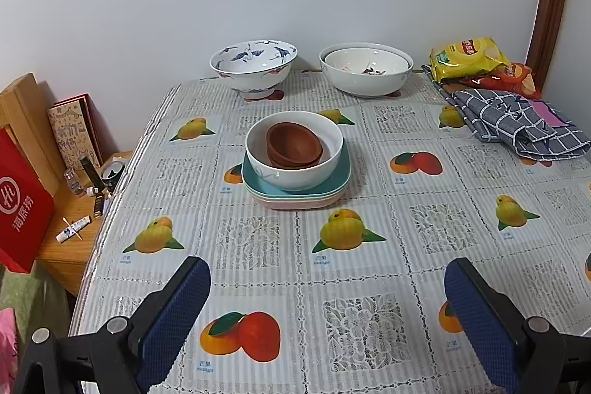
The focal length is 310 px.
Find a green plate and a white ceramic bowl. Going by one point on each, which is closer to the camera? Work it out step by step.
Green plate: pixel (341, 174), depth ≈ 38.8 cm
White ceramic bowl: pixel (286, 179), depth ≈ 34.9 cm
Compare the depths: 34.9 < 38.8
Closer: white ceramic bowl
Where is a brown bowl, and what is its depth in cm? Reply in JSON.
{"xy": [292, 145], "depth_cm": 40.1}
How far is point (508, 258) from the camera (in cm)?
32.9
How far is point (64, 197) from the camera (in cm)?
61.1
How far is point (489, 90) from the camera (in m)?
0.623
